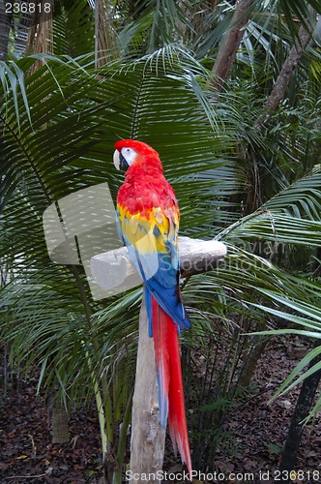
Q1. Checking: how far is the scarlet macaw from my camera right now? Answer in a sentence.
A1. It's about 5.8 ft away.

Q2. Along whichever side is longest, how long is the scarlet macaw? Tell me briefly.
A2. 2.7 ft end to end.

